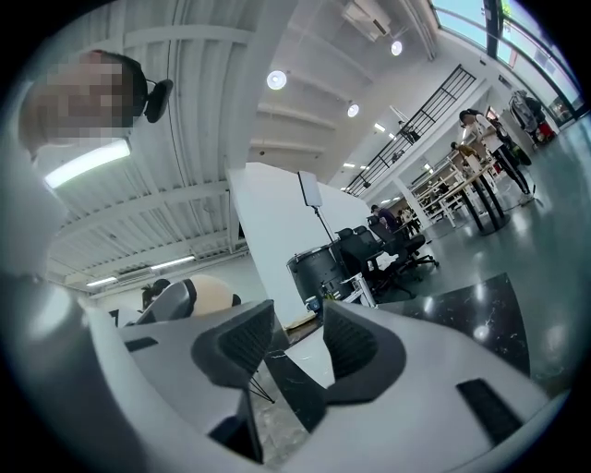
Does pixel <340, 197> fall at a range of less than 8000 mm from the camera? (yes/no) yes
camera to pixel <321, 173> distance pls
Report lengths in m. 8.205 m
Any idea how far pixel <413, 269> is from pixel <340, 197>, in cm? 285.0 cm
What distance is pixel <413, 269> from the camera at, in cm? 186.5 cm
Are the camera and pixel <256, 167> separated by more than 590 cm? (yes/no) no
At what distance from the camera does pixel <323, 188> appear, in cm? 396.2 cm
